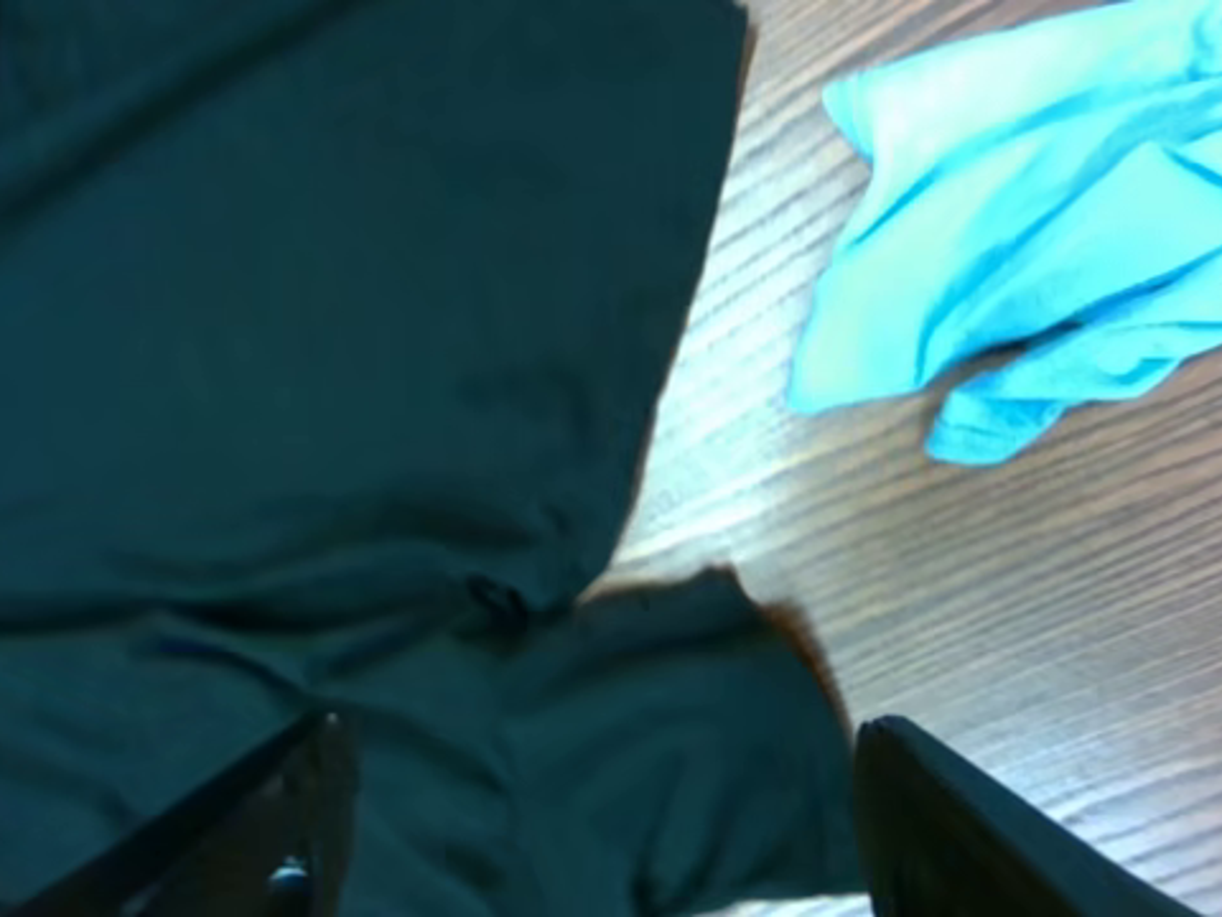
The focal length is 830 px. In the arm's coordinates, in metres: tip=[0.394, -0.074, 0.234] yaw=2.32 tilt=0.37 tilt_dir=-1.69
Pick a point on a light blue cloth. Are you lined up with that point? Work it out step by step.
Light blue cloth: pixel (1144, 199)
Going straight down, the gripper lands at: (753, 455)
Offset right in the image: about 0.117 m
Offset up in the image: about 0.089 m
Image right, in the arm's axes = (cos(yaw), sin(yaw)) = (cos(2.32), sin(2.32)) = (-0.681, 0.732)
Image up, in the arm's axes = (-sin(yaw), cos(yaw)) = (-0.732, -0.681)
Move = offset right * image right + offset up * image up = 0.117 * (-0.681, 0.732) + 0.089 * (-0.732, -0.681) = (-0.145, 0.025) m
Goal = tip + move = (0.394, -0.074) + (-0.145, 0.025) = (0.249, -0.049) m
Distance to move = sqrt((-0.145)^2 + 0.025^2) = 0.147 m
Lined up (within 0.02 m)? 0.147 >= 0.02, so no
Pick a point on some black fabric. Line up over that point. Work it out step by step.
Black fabric: pixel (255, 278)
Going straight down, the gripper lands at: (753, 455)
Offset right in the image: about -0.227 m
Offset up in the image: about 0.072 m
Image right, in the arm's axes = (cos(yaw), sin(yaw)) = (cos(2.32), sin(2.32)) = (-0.681, 0.732)
Image up, in the arm's axes = (-sin(yaw), cos(yaw)) = (-0.732, -0.681)
Move = offset right * image right + offset up * image up = -0.227 * (-0.681, 0.732) + 0.072 * (-0.732, -0.681) = (0.102, -0.215) m
Goal = tip + move = (0.394, -0.074) + (0.102, -0.215) = (0.496, -0.289) m
Distance to move = sqrt(0.102^2 + (-0.215)^2) = 0.238 m
Lined up already (within 0.02 m)? 0.238 >= 0.02, so no
